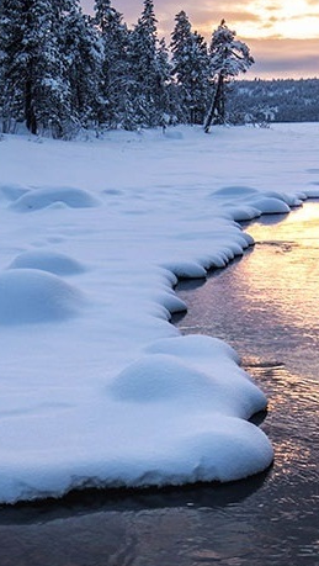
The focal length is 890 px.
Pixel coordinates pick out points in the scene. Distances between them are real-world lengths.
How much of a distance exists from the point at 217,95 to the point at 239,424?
57.6 meters

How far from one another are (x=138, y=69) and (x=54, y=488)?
54541mm

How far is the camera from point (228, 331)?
965 cm

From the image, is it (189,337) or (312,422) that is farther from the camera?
(189,337)

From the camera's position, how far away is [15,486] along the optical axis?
581cm

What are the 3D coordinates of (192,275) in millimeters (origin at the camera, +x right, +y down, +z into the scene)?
(476, -111, 12806)

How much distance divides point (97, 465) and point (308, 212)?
15215 mm

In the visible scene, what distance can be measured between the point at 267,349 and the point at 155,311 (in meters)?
1.77

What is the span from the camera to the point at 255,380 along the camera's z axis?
7.83m

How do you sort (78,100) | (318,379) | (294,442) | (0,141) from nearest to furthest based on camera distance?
(294,442)
(318,379)
(0,141)
(78,100)

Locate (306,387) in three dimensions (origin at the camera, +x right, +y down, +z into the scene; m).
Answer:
(1.24, 0.87, 7.63)

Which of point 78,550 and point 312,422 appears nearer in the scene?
point 78,550

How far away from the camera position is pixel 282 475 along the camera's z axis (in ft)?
19.6

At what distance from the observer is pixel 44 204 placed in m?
19.3

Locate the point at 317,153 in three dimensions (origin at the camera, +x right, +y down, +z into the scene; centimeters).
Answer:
(770, -627, 4279)

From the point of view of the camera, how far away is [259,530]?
5227mm

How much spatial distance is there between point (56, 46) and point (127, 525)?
35353 mm

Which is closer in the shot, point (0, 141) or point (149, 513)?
point (149, 513)

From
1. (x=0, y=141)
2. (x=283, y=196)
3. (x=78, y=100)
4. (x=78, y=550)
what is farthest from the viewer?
(x=78, y=100)

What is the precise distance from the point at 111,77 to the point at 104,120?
18.5 feet

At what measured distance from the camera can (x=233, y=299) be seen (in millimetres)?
11294

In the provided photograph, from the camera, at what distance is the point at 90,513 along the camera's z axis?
222 inches

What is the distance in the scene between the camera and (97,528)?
5.43 metres
